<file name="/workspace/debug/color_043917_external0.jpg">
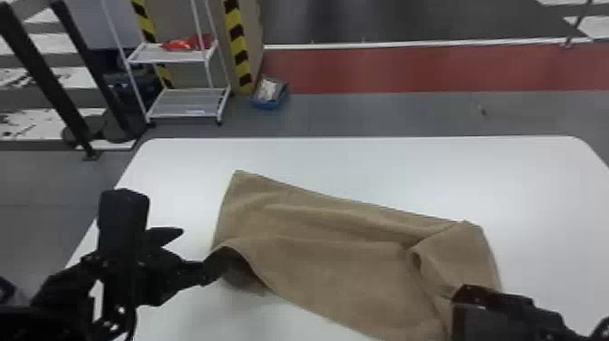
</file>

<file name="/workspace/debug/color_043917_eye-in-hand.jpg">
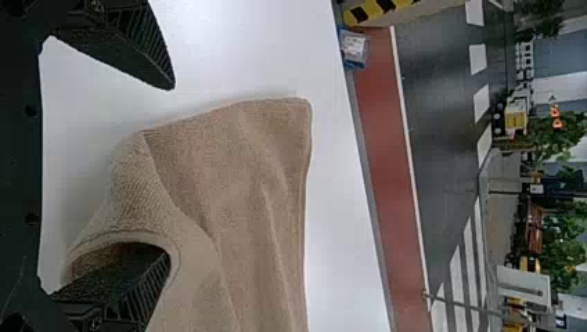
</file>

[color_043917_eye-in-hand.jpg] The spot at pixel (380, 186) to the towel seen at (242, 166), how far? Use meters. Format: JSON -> {"answer_m": 2.3}
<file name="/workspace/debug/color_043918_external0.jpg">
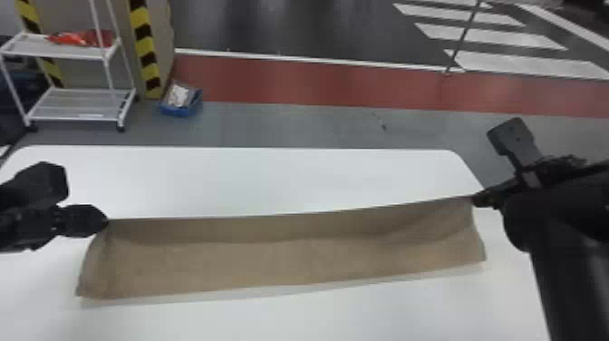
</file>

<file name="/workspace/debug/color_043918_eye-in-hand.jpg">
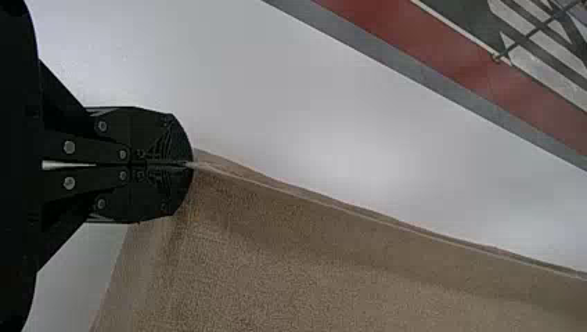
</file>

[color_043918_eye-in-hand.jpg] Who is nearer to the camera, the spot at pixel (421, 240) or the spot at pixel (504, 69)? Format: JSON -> {"answer": "spot at pixel (421, 240)"}
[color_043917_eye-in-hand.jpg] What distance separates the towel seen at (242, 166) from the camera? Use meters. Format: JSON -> {"answer_m": 0.4}
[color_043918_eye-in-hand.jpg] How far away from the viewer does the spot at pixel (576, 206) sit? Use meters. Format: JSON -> {"answer_m": 0.5}
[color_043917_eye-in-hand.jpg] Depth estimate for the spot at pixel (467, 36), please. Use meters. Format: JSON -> {"answer_m": 5.4}
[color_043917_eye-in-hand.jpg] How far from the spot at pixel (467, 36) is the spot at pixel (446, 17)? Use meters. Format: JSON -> {"answer_m": 1.4}
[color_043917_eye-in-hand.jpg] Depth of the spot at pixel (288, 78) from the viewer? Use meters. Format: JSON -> {"answer_m": 0.4}
